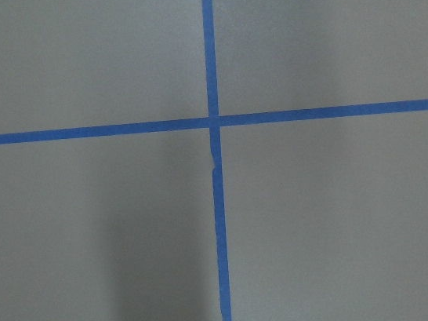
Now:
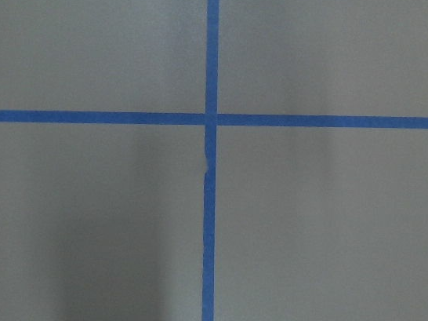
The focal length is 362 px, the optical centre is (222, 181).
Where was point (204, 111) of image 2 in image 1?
[207, 115]
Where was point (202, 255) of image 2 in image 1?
[216, 244]
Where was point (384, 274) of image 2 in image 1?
[388, 251]
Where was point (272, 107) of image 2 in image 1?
[268, 106]
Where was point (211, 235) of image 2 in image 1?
[222, 226]
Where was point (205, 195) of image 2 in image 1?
[214, 189]
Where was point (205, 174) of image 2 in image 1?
[213, 171]
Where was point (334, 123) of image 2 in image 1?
[327, 114]
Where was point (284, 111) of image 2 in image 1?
[279, 107]
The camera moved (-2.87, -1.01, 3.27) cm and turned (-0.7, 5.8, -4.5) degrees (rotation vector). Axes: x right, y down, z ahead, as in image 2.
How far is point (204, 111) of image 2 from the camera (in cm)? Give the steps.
Match in image 1: (207, 115)
Lens distortion: small
Without the rotation = (207, 115) rotated by (0.7, -5.8, 4.5) degrees = (175, 107)
Disparity in x = 175 - 204 = -29 px
Pixels from centre = 175 - 222 = -47 px
Depth = (focal length × move right - pixels from centre × move ahead) / disparity = (362 × (-2.87) - (-47) × 3.27) / (-29) = (-1038.94 - (-153.69)) / (-29) = -885.25 / (-29) = 30.5 cm
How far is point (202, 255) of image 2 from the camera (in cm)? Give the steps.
Match in image 1: (216, 244)
Lens distortion: small
Without the rotation = (216, 244) rotated by (0.7, -5.8, 4.5) degrees = (174, 238)
Disparity in x = 174 - 202 = -28 px
Pixels from centre = 174 - 222 = -48 px
Depth = (focal length × move right - pixels from centre × move ahead) / disparity = (362 × (-2.87) - (-48) × 3.27) / (-28) = (-1038.94 - (-156.96)) / (-28) = -881.98 / (-28) = 31.5 cm
